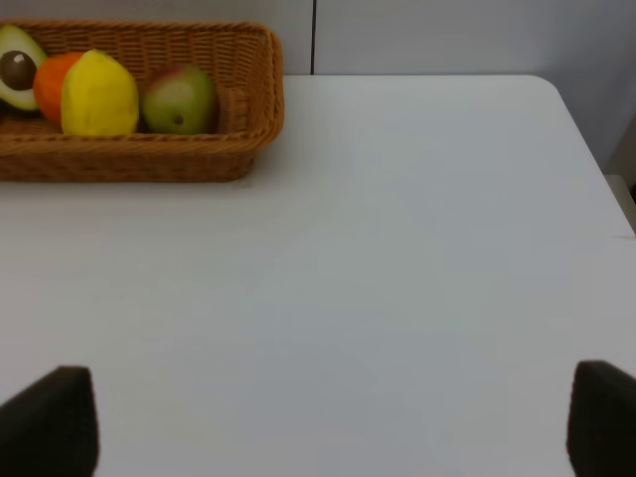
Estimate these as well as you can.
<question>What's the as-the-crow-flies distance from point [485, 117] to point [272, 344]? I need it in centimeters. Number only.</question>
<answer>35.7</answer>
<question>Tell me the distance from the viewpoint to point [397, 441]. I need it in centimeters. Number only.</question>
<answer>39.0</answer>
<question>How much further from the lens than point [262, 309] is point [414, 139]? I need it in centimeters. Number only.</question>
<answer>15.1</answer>
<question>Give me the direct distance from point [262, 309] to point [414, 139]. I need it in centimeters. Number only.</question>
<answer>25.9</answer>
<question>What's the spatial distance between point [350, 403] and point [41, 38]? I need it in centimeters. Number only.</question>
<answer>48.5</answer>
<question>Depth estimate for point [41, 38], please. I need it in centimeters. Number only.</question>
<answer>61.5</answer>
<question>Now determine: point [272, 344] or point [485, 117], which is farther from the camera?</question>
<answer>point [485, 117]</answer>
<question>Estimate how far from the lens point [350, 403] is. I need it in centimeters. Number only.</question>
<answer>40.6</answer>
